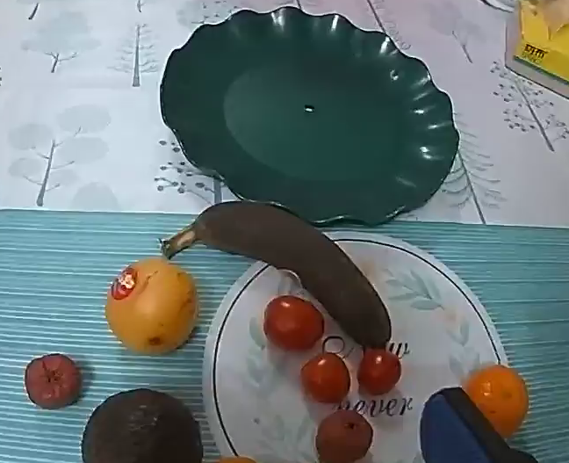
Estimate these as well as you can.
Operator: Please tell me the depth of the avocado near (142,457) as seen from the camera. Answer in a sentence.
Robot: It's roughly 228 mm from the lens.
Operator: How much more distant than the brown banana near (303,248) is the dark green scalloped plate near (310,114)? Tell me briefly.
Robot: Looks like 103 mm.
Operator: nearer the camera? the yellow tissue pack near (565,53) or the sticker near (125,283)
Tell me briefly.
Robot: the sticker
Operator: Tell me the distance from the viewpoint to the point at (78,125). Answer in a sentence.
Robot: The depth is 402 mm.
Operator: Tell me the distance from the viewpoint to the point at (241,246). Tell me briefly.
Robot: 341 mm, roughly.
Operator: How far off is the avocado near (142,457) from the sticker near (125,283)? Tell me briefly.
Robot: About 96 mm.
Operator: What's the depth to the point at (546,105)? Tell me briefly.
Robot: About 519 mm.
